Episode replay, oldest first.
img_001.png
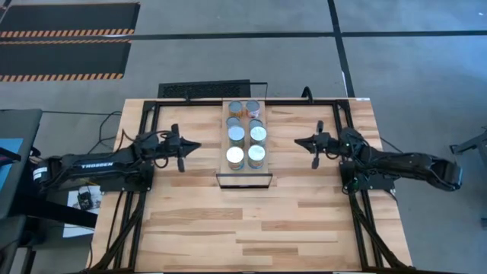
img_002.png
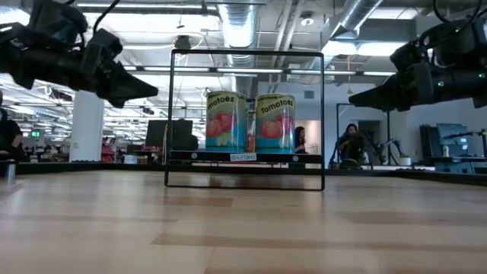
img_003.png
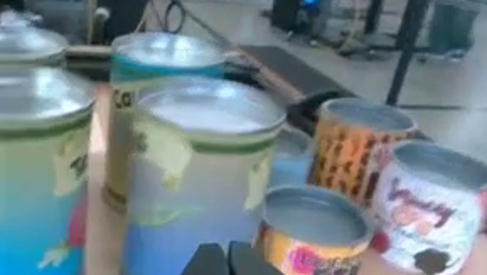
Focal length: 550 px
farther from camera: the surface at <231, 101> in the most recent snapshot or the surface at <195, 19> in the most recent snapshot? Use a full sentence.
Comparing how far the surface at <231, 101> in the most recent snapshot and the surface at <195, 19> in the most recent snapshot are from the camera, the farther is the surface at <195, 19> in the most recent snapshot.
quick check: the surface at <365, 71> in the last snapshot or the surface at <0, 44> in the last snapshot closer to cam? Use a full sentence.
Of the two, the surface at <365, 71> in the last snapshot and the surface at <0, 44> in the last snapshot, the one nearest the camera is the surface at <0, 44> in the last snapshot.
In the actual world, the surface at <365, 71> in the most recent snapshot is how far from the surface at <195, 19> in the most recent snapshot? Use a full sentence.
In the real scene, the surface at <365, 71> in the most recent snapshot and the surface at <195, 19> in the most recent snapshot are separated by 137 cm, point to point.
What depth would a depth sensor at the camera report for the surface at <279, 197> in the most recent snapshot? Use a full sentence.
The distance between the lens and the surface at <279, 197> in the most recent snapshot is 33 cm.
